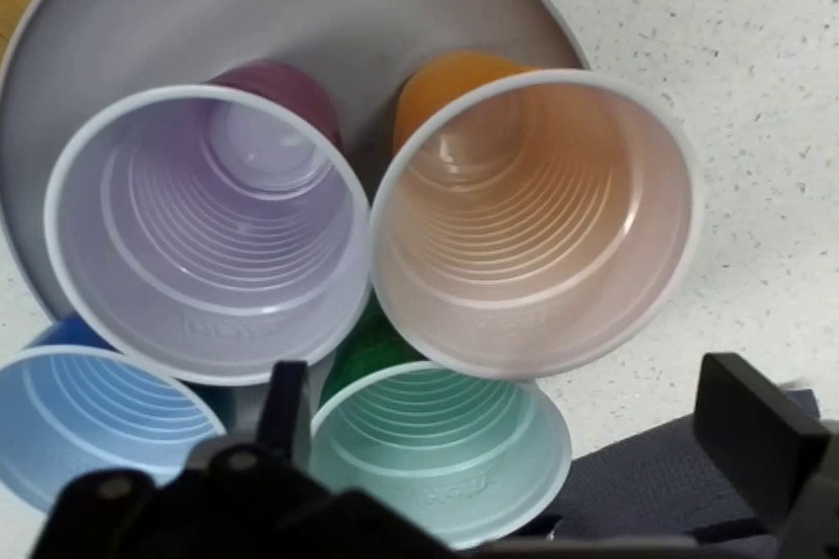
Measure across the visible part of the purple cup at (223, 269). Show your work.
True size ≈ 9.1 cm
Opposite edges: (156, 88), (264, 380)
Apparent size = √((264 - 156)² + (380 - 88)²) = 311 px
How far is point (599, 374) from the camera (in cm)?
37.6
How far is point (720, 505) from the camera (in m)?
0.398
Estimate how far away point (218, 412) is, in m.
0.237
